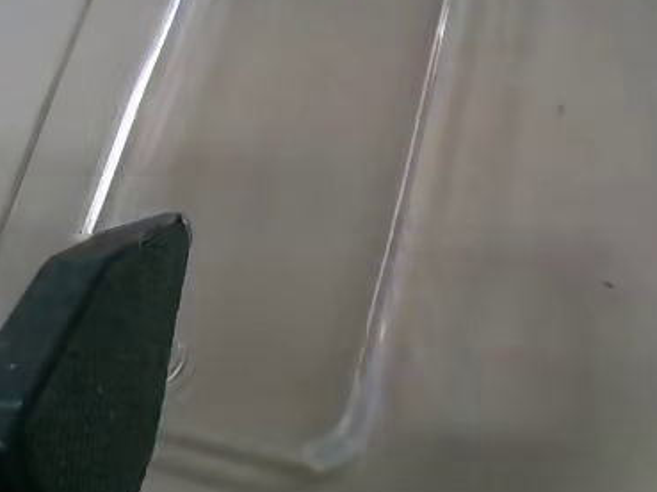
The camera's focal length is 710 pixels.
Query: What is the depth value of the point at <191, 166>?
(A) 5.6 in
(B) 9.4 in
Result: (A)
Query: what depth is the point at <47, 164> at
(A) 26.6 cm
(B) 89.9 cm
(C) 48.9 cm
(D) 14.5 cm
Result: (D)
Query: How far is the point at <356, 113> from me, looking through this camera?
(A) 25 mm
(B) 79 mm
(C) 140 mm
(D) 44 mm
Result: (C)
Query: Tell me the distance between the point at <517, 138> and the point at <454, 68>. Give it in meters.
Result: 0.020 m
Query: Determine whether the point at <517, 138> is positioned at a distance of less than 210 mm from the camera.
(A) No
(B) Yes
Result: (B)
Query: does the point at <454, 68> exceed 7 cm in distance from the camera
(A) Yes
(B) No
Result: (A)
